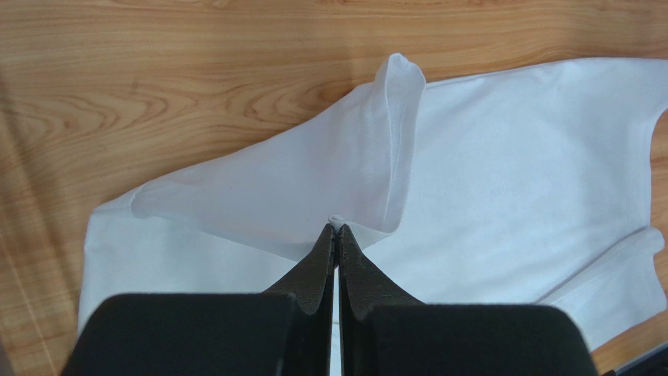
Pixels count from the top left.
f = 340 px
1. Now determine: pixel (58, 153) or pixel (375, 30), which is farther from the camera? Answer in a sentence.
Of the pair pixel (58, 153) and pixel (375, 30), the one farther out is pixel (375, 30).
2. the depth at pixel (489, 241)? Answer in a sentence.
The depth of pixel (489, 241) is 0.329 m.
3. i need the depth for pixel (66, 227)
Answer in a sentence.
The distance from the camera to pixel (66, 227) is 0.206 m.
